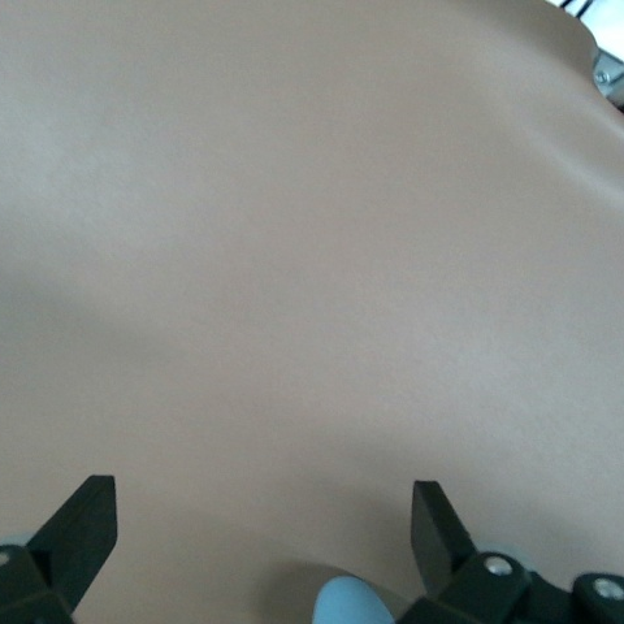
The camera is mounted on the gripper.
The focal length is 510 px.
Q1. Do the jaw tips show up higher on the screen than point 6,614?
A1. Yes.

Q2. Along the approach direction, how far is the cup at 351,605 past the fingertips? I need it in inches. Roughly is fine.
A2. Around 9 in forward.

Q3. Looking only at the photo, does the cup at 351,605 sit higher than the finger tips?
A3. No.

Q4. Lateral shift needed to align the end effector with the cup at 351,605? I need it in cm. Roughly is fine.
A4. Probably 5 cm to the right.

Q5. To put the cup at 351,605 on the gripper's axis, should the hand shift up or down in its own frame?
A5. It's down.

